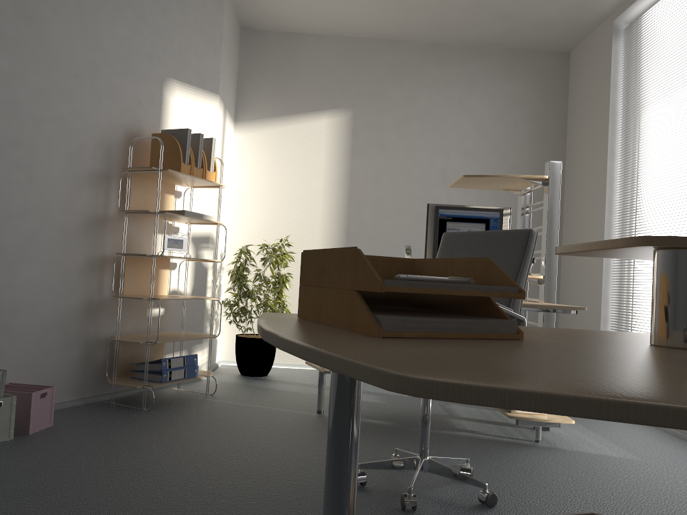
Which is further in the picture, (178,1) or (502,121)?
(502,121)

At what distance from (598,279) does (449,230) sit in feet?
5.40

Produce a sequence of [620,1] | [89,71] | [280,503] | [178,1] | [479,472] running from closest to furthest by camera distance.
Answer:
[280,503], [479,472], [89,71], [178,1], [620,1]

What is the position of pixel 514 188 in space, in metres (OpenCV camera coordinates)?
(1.12, -0.45, 3.89)

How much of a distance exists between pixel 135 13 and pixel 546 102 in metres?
3.57

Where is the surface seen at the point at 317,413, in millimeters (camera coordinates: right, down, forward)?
(-153, 923, 3519)

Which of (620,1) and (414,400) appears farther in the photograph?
(620,1)

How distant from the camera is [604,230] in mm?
4567

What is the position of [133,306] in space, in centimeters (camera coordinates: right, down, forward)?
(-133, 31, 378)

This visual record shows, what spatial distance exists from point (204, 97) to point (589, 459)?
340 cm

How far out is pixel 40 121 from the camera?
3.13 m

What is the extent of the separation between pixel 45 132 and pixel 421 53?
134 inches

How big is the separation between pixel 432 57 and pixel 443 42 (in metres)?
0.17

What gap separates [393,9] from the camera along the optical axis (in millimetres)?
4785

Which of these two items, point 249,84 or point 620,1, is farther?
point 249,84

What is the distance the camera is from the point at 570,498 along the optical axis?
2.32 meters

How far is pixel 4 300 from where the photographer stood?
298cm

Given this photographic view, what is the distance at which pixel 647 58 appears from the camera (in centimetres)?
420

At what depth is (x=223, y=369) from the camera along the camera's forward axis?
4.95 m

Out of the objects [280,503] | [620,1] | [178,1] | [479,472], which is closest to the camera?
[280,503]

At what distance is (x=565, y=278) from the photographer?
5237 millimetres

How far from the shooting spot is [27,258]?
121 inches

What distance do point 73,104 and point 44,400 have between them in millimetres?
1607
